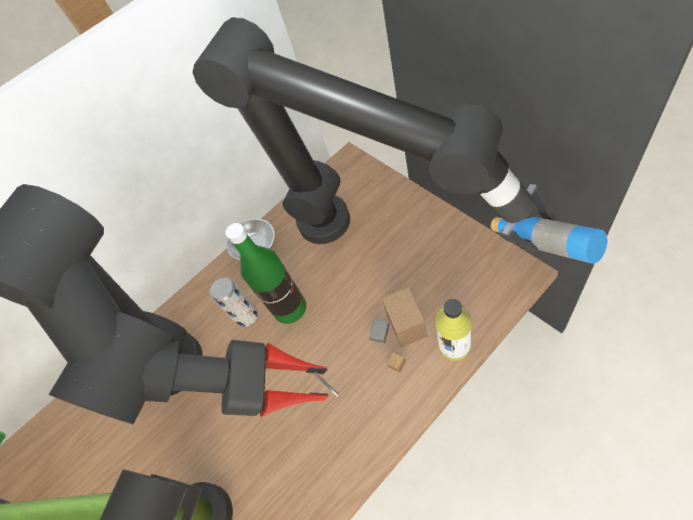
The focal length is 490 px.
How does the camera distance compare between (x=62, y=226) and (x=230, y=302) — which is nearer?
(x=62, y=226)

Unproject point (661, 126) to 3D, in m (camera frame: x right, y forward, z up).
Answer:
(1.304, 1.957, 0.554)

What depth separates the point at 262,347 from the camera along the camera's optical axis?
0.728 metres

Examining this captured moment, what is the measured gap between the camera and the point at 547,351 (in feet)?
5.222

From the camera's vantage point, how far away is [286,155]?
0.934m

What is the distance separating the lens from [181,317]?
1116 mm

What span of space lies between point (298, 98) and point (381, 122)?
13.8 cm

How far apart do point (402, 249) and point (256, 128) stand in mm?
411

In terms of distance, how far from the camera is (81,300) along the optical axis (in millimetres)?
599

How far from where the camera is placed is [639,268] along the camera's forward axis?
65.72 inches

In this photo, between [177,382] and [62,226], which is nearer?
[62,226]

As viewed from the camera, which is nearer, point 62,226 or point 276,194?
point 62,226

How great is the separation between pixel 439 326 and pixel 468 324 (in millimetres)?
50

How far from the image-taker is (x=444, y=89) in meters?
1.170

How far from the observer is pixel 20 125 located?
2.871ft

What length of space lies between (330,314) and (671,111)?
184.6 centimetres

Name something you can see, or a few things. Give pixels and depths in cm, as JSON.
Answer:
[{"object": "can", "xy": [234, 301], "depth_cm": 97.8}, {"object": "bottle", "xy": [454, 330], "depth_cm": 82.3}]

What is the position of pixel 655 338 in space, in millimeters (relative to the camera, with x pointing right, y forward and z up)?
(1007, 1538, -256)
